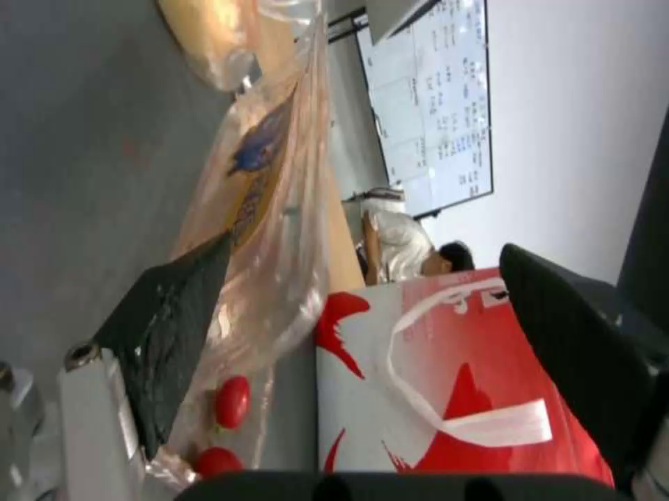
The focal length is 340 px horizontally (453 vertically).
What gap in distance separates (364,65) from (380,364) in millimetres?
2622

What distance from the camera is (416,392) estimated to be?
0.318 m

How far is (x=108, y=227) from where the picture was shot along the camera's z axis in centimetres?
17.5

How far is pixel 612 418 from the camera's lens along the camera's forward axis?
7.6 centimetres

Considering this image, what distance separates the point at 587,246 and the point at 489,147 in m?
1.431

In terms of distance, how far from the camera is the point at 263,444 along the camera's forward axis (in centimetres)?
27.8

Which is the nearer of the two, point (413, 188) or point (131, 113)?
point (131, 113)

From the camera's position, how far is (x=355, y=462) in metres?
0.345

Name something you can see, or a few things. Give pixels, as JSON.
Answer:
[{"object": "tray", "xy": [279, 229]}]

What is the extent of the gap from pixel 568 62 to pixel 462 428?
302.1 centimetres

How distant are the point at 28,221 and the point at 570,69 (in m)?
3.242

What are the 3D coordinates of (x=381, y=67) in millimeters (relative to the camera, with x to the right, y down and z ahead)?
(386, -1096, 2708)

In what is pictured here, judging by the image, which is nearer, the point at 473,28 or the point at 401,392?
the point at 401,392

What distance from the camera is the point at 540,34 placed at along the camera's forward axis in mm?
2437

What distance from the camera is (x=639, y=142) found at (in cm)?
280.1

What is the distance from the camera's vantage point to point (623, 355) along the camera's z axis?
0.072 m

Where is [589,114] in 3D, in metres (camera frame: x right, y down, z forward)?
(2.068, -0.813, 2.700)
